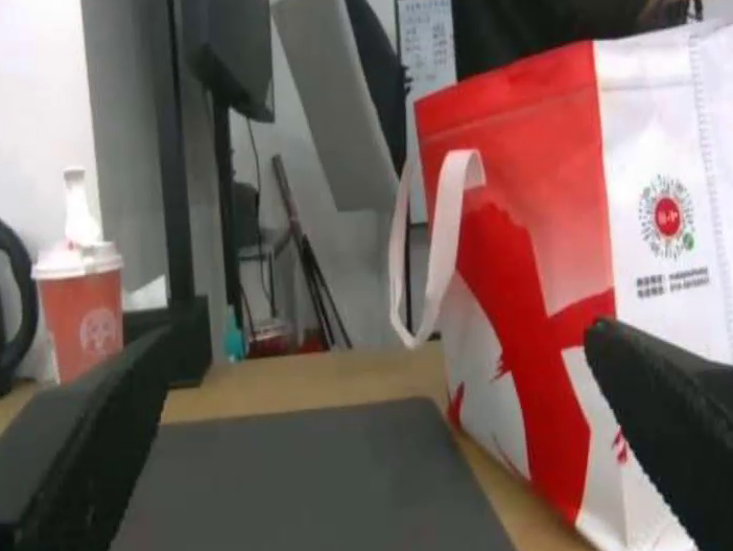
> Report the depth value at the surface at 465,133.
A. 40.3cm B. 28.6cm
A
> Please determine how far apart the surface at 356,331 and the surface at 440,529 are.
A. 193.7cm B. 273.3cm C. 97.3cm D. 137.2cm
B
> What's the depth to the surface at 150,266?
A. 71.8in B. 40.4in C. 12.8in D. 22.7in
B
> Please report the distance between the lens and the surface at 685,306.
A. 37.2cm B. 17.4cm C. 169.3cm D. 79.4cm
A
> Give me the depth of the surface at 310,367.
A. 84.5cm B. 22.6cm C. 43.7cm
A
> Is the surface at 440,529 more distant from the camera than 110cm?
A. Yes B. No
B
